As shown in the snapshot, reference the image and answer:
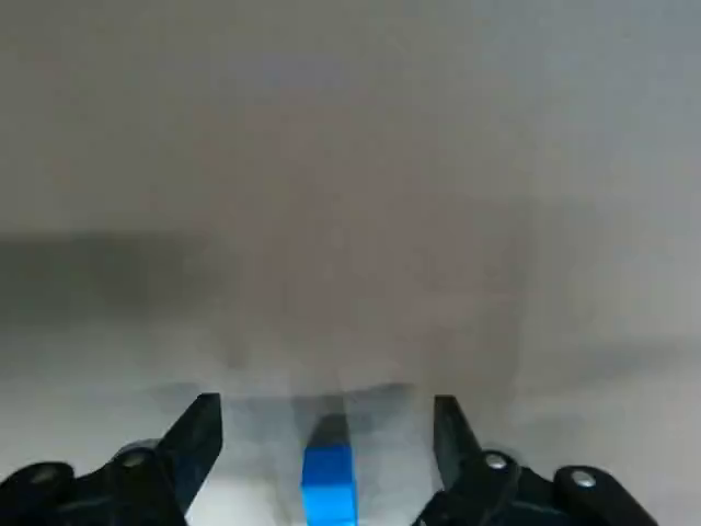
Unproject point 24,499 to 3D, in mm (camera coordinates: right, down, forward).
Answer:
(-68, 48, 88)

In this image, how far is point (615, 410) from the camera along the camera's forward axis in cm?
16.6

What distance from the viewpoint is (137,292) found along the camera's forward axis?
143 mm

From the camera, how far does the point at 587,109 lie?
0.397ft

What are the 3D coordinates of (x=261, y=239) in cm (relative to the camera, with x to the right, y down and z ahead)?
(-2.9, -0.9, 13.6)

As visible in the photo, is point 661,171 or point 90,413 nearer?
point 661,171

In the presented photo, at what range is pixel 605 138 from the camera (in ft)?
0.409

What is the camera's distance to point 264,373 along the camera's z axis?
0.157 meters

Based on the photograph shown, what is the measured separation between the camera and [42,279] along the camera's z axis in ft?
0.461

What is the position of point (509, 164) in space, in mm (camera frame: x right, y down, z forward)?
(47, -31, 127)

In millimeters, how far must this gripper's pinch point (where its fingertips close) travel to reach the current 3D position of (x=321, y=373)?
13

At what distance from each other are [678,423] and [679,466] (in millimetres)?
23

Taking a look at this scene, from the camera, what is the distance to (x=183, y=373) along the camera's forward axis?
15.7 cm

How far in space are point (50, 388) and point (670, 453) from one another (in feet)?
0.817

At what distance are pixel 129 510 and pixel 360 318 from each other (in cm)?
8.8

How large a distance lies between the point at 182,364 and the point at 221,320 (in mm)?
25

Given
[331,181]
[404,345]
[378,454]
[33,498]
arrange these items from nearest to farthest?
[33,498] < [331,181] < [404,345] < [378,454]

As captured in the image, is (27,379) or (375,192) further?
(27,379)

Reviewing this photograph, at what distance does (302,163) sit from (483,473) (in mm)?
94

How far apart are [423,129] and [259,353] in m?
0.094

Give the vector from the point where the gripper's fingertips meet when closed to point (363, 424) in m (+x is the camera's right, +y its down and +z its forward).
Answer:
(0.012, 0.011, 0.011)

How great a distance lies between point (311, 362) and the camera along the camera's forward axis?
0.155 meters

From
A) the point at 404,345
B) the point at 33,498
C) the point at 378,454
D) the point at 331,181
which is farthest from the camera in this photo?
the point at 378,454

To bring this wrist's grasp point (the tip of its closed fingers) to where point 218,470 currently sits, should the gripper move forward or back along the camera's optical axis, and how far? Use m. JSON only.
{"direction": "forward", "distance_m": 0.022}

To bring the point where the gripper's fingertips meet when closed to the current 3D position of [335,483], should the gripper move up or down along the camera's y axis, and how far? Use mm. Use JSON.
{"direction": "down", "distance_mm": 27}

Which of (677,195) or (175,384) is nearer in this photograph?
(677,195)

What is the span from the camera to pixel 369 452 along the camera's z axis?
173 millimetres
